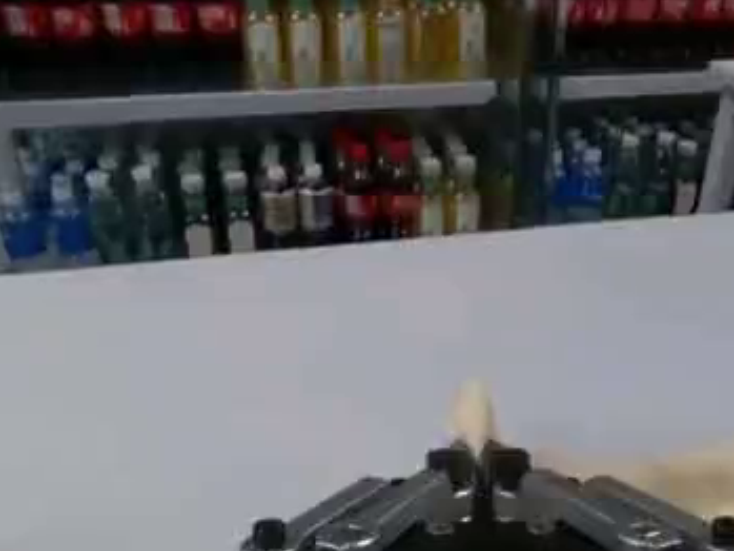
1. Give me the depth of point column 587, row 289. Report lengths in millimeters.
462 mm from the camera.
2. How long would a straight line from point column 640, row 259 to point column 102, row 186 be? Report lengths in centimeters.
My estimate is 96 cm.
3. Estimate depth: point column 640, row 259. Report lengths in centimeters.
It's 50 cm away.
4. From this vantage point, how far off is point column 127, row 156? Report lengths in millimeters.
About 1328 mm from the camera.
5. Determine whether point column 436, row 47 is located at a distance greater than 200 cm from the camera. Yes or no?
No.
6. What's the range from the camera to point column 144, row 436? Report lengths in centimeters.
Depth: 35 cm.
